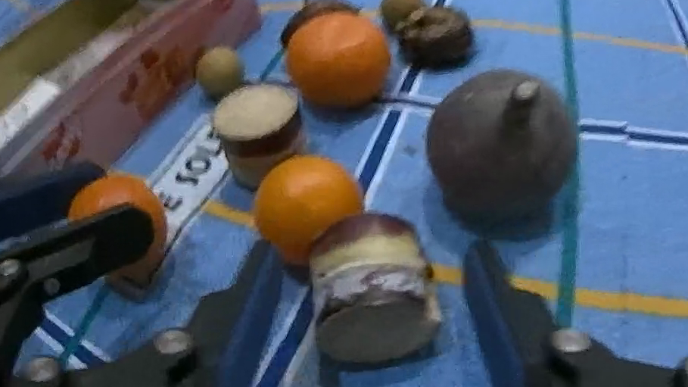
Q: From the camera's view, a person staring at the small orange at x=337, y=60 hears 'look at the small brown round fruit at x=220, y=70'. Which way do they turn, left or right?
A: left
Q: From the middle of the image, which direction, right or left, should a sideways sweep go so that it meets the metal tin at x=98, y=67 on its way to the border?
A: left
